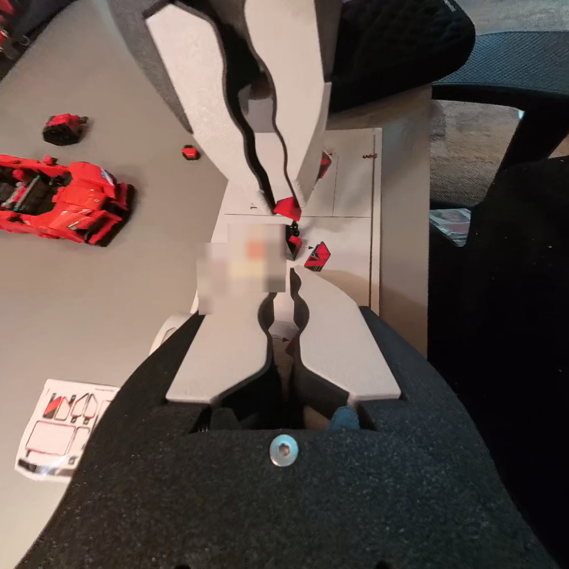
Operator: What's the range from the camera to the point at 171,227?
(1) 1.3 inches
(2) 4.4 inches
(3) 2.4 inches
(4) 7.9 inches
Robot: 4
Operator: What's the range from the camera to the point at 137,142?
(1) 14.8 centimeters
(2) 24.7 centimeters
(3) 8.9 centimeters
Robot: 2
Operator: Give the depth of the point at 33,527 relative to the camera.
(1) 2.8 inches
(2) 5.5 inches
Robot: 2
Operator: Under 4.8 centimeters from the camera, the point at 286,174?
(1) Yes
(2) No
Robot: 2
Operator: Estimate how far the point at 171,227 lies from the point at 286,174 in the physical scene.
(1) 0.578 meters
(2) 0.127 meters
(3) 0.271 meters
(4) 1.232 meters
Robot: 2
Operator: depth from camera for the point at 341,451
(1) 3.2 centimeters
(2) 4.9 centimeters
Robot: 2
